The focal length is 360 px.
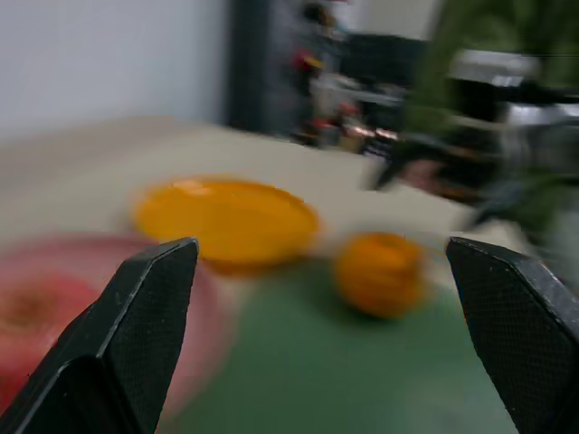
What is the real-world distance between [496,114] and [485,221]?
87 mm

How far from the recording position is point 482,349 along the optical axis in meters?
0.081

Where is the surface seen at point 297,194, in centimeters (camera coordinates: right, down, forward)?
(1.1, -3.5, 52.0)

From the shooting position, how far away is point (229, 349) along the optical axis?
0.766 feet

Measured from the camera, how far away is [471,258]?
0.281 ft

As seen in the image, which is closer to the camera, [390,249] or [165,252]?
[165,252]

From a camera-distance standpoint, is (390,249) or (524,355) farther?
(390,249)

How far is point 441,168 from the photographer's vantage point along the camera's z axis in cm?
31.1

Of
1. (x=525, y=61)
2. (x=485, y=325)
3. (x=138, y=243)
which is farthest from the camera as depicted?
(x=138, y=243)

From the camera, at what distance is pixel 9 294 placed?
239 millimetres

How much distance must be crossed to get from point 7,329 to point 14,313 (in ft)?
0.055

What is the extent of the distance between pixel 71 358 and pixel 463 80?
29.8 cm

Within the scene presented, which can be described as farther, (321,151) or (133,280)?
(321,151)

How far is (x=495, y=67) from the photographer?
25.0 centimetres

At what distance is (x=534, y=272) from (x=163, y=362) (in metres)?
0.078

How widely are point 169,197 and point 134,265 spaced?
369 mm

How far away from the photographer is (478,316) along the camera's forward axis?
3.31 inches

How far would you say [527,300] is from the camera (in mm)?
67

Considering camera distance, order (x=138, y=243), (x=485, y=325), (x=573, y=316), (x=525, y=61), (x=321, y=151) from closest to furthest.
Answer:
1. (x=573, y=316)
2. (x=485, y=325)
3. (x=525, y=61)
4. (x=138, y=243)
5. (x=321, y=151)

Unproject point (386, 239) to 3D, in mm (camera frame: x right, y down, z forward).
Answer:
(79, 17, 291)

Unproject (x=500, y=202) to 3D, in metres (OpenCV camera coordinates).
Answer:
(0.144, -0.011, 0.242)

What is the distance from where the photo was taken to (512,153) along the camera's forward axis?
0.855 feet
